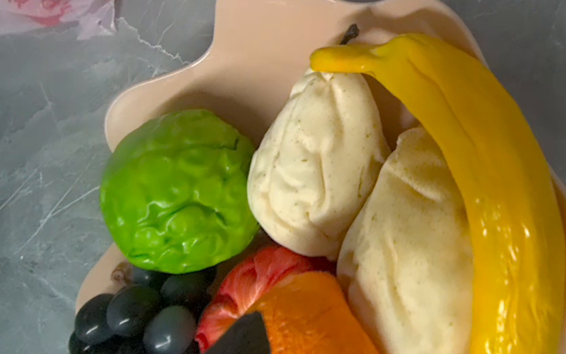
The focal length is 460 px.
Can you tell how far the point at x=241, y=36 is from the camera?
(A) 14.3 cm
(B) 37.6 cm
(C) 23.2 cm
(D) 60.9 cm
(C)
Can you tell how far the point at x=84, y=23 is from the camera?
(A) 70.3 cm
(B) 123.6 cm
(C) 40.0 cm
(C)
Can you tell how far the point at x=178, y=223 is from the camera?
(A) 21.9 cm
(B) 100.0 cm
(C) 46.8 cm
(A)
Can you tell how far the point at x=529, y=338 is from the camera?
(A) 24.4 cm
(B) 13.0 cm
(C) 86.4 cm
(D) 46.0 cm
(B)
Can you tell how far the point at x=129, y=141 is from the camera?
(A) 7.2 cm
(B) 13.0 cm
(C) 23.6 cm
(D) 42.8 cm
(C)
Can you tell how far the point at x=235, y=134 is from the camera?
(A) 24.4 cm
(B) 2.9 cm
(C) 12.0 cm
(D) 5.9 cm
(A)
